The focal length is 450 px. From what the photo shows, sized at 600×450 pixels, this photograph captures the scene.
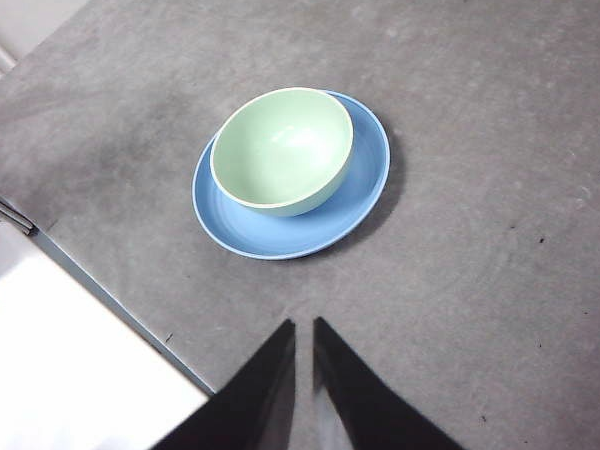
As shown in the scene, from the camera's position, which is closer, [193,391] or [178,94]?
[193,391]

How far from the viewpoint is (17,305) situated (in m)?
0.472

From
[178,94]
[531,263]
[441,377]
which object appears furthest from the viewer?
[178,94]

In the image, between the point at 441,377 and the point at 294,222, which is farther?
the point at 294,222

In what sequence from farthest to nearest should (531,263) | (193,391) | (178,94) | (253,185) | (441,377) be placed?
(178,94) → (253,185) → (193,391) → (531,263) → (441,377)

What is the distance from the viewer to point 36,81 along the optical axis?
667mm

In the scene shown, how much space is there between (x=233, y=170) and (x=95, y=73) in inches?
13.21

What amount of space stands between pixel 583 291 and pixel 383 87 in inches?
10.87

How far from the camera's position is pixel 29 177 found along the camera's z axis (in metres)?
0.568

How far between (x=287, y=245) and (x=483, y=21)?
0.330m

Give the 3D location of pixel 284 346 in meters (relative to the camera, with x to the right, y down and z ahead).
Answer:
(-0.004, 0.028, 0.104)

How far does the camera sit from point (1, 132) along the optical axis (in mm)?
628

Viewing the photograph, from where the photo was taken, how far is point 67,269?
0.483m

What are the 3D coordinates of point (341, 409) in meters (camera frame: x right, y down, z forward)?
(0.007, 0.032, 0.079)

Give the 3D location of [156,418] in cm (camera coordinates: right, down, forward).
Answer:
(-11.9, 16.1, 37.7)

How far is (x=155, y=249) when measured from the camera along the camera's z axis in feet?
1.520

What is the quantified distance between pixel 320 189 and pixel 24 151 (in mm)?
445

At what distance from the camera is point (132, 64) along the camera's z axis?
2.049ft

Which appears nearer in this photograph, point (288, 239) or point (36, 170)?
point (288, 239)

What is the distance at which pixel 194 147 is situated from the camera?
51.8 centimetres

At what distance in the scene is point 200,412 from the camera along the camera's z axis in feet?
0.255

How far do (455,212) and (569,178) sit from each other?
97 millimetres

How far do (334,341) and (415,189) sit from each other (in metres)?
0.329
